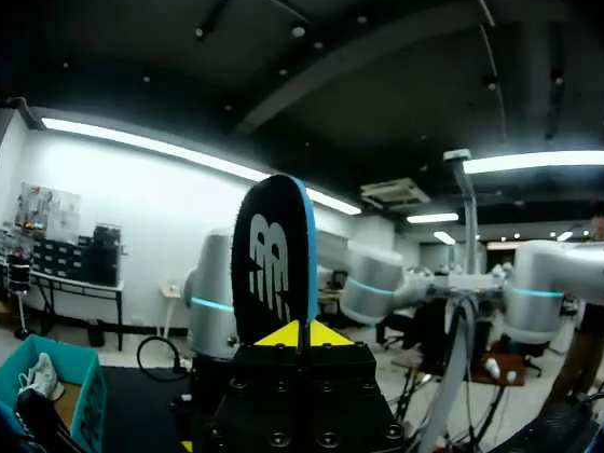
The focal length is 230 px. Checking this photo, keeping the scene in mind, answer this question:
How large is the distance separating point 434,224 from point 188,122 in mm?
5913

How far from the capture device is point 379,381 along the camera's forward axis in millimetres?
1986

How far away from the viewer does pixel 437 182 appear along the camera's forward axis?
3662 millimetres

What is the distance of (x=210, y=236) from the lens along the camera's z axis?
12.31 inches

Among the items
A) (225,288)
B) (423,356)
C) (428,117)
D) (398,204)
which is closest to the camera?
(225,288)

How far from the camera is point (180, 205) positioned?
2.86 m

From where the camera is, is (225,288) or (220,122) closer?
(225,288)

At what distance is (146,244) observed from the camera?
2.48 meters

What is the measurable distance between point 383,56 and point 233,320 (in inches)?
100.04

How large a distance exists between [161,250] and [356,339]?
10.979ft

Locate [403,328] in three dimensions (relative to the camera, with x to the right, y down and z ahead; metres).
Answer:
(1.471, 1.464, 2.823)

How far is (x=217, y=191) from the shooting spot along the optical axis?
128.02 inches

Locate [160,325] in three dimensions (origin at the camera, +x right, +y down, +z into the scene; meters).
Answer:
(-1.943, 1.321, 2.456)

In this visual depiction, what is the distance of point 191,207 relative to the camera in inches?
116.42

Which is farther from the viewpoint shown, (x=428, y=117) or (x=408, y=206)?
(x=408, y=206)

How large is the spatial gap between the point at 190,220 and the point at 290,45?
2.53 m

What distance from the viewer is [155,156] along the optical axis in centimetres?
265.1
